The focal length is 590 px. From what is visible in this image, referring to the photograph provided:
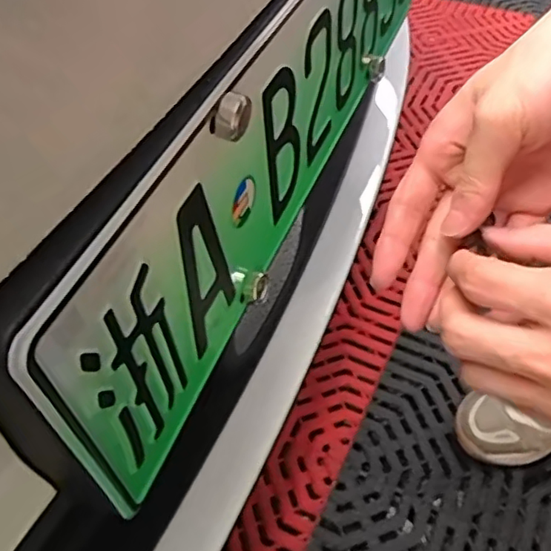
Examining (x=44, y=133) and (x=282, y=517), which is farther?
(x=282, y=517)

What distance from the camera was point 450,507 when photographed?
0.702 meters

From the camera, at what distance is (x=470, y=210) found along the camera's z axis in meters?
0.274

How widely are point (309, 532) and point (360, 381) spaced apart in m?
0.198

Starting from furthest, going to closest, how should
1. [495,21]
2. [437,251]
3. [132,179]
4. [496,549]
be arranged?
[495,21] → [496,549] → [437,251] → [132,179]

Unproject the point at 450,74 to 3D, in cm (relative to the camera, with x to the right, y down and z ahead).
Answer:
(37.2, -42.7, 122.0)

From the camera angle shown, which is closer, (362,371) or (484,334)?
(484,334)

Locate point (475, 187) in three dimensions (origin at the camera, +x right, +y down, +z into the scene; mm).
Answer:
(93, -41, 269)

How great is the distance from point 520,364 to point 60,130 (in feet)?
0.649

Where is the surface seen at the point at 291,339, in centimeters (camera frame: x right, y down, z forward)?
(1.5, 5.4, 52.3)

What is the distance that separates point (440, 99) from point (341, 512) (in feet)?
2.692

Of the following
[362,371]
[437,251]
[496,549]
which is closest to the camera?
[437,251]

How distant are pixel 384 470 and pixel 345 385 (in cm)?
12.1

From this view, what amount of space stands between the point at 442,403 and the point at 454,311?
1.839ft

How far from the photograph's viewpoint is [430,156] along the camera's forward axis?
286mm

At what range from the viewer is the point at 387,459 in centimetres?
73.5

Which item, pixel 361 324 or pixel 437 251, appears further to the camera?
pixel 361 324

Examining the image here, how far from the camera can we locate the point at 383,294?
88.4cm

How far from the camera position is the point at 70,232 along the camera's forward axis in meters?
0.183

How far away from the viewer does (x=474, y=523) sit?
690mm

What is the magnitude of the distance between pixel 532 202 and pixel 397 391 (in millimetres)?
538

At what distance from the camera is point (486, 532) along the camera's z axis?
683 millimetres

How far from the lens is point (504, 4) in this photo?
1365 mm
